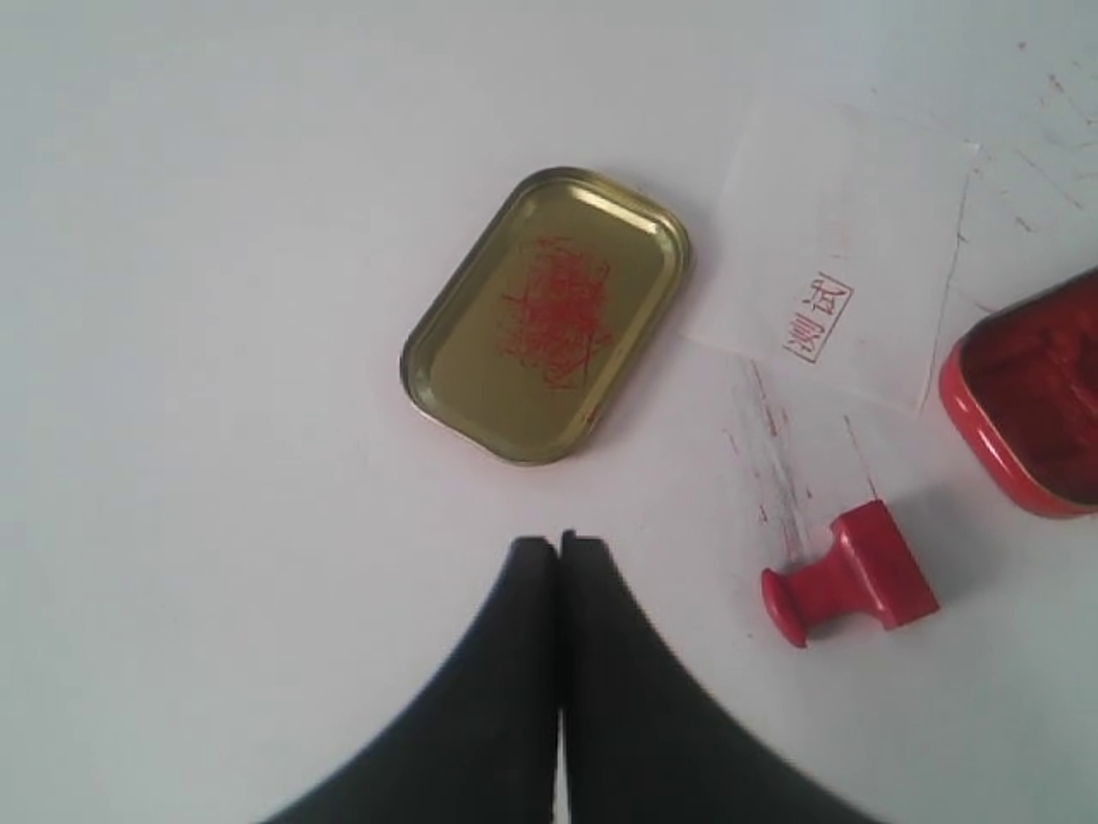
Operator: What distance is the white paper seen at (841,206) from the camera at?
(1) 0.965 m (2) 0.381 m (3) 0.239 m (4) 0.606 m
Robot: (2)
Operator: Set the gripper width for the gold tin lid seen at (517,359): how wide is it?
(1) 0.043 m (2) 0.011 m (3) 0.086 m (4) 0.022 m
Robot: (3)
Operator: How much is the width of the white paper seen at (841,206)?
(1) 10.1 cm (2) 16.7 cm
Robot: (1)
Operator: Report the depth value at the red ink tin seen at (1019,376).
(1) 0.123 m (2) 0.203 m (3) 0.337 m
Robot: (3)
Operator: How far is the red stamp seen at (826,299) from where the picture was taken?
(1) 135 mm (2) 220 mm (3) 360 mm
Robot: (3)
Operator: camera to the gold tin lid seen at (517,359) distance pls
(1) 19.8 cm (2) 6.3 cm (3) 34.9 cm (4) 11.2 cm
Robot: (3)
